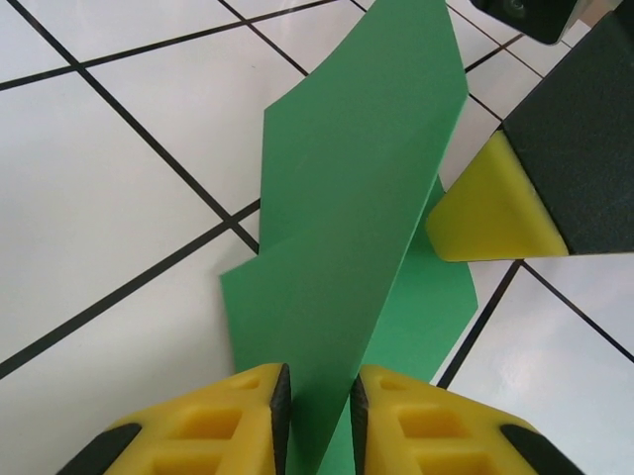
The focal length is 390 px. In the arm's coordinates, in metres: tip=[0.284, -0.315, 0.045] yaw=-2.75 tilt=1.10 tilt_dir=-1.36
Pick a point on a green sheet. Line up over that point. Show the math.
Green sheet: at (358, 138)
Where the gripper would land: (321, 382)
Offset right in the image ≈ 0.006 m
Offset up in the image ≈ 0.068 m
Image right, in the arm's axes = (cos(yaw), sin(yaw)) = (cos(-2.75), sin(-2.75)) = (-0.924, -0.382)
Image up, in the arm's axes = (-sin(yaw), cos(yaw)) = (0.382, -0.924)
Move = offset right × image right + offset up × image up = 0.006 × (-0.924, -0.382) + 0.068 × (0.382, -0.924) = (0.020, -0.065) m
Goal = tip + move = (0.284, -0.315) + (0.020, -0.065) = (0.304, -0.380) m
Distance to move = √(0.020² + (-0.065)²) = 0.068 m
Lined up to begin with (within 0.02 m)? 0.068 ≥ 0.02, so no
